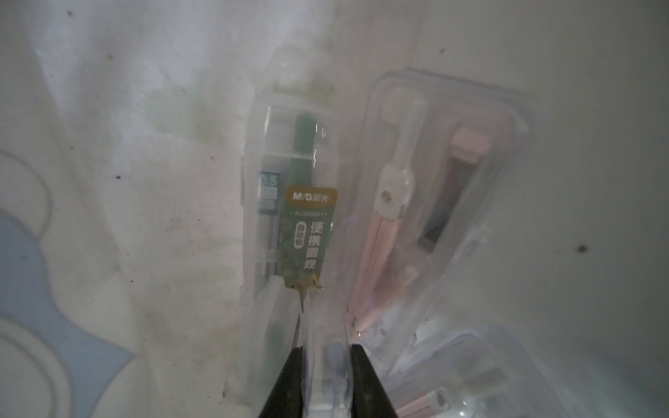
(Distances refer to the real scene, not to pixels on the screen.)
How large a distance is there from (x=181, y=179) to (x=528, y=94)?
14.2 centimetres

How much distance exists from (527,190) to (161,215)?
0.160 metres

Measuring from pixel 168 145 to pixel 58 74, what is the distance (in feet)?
0.129

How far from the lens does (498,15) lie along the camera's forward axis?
7.6cm

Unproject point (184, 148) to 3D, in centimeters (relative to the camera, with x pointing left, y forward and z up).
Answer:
(7.1, 10.9, 2.6)

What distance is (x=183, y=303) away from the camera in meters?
0.143

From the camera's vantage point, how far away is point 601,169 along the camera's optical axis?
0.067 meters

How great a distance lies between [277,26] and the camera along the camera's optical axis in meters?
0.096

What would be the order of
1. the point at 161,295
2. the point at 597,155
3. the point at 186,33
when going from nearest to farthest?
the point at 597,155, the point at 186,33, the point at 161,295

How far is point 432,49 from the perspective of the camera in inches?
3.55

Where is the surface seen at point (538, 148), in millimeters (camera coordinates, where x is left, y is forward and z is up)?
(-63, 76, 17)

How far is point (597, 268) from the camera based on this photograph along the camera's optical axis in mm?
73

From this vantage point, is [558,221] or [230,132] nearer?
[558,221]

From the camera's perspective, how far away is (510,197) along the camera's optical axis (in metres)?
0.085

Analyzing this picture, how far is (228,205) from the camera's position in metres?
0.126

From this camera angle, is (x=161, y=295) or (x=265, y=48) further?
(x=161, y=295)

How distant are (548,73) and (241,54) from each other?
0.106 m

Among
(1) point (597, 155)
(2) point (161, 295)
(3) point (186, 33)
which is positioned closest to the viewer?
(1) point (597, 155)

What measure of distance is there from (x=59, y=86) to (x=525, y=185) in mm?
172

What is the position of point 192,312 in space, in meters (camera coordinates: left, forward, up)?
(0.092, 0.147, -0.063)

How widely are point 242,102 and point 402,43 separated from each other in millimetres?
70

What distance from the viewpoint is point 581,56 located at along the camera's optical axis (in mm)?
65

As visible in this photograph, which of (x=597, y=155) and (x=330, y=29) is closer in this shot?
(x=597, y=155)
